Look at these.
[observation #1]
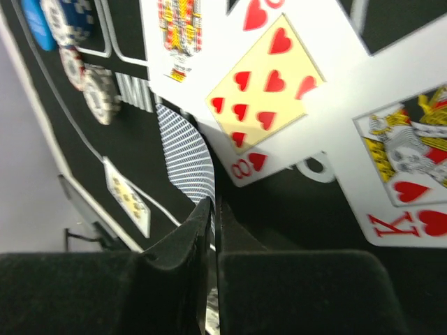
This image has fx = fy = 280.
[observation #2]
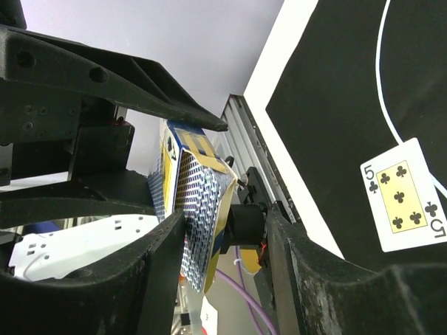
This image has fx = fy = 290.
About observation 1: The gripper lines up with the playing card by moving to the left.
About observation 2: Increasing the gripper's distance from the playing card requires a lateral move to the left.
